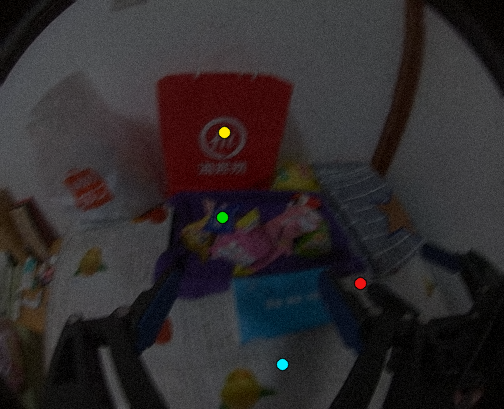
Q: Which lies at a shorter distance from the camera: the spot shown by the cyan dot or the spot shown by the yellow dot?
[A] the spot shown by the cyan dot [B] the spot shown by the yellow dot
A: A
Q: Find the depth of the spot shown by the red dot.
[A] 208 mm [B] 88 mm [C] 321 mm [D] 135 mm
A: C
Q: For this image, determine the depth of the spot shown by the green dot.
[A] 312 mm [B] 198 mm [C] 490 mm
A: A
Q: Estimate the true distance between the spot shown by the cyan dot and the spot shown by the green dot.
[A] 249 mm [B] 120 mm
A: A
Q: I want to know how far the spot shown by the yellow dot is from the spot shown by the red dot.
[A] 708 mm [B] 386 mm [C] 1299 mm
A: B
